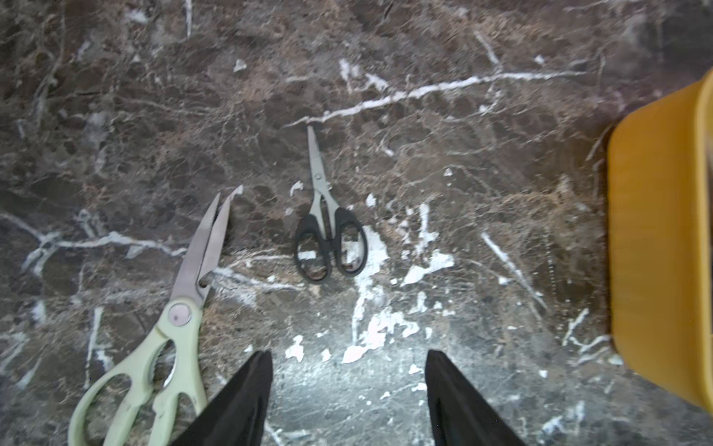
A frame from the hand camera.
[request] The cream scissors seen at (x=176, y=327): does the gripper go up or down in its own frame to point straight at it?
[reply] You'd move down.
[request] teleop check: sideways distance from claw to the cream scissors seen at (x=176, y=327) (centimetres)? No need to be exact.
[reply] Something like 12 cm to the left.
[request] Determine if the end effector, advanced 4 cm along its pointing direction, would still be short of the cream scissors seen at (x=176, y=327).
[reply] yes
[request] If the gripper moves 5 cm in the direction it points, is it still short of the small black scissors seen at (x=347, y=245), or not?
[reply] yes
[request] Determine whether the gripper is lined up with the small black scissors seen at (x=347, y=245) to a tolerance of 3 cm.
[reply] yes
